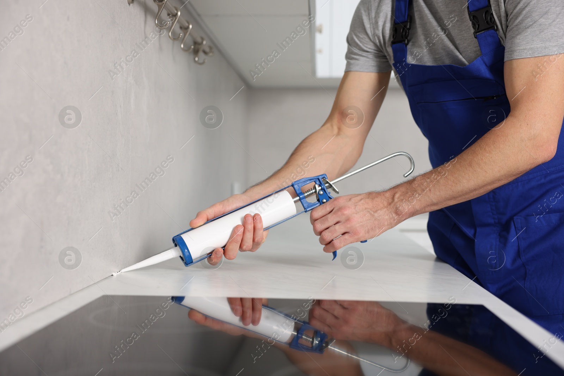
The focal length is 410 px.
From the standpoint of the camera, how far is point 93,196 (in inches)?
26.7

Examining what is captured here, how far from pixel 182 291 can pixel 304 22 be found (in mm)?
1027

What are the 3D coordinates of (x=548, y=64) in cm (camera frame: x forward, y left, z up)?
(69, -45, 21)

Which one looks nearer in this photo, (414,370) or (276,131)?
(414,370)

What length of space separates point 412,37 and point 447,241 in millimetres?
498

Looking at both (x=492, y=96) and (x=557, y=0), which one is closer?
(x=557, y=0)

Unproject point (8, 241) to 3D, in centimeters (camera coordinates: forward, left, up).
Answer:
(48, 32, -6)

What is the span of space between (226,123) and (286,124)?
68 cm

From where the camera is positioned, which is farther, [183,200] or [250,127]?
[250,127]

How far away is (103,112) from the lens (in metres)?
0.70

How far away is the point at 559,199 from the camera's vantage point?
2.54 feet

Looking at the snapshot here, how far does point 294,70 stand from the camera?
2.06m

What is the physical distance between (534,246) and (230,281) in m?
0.57

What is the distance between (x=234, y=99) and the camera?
2.10 m

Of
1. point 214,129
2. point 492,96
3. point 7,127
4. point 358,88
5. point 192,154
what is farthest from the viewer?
point 214,129

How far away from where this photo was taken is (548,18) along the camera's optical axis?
694 millimetres

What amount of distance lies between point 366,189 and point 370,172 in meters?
0.11

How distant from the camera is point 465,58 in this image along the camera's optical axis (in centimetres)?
88

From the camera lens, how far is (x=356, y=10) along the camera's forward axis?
3.59ft

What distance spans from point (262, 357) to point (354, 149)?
83 cm

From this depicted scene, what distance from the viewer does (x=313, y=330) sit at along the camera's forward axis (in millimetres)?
506

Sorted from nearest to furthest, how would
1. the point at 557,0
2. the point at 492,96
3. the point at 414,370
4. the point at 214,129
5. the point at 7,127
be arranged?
1. the point at 414,370
2. the point at 7,127
3. the point at 557,0
4. the point at 492,96
5. the point at 214,129

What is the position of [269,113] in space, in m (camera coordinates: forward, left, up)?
(2.54, 0.08, 0.46)
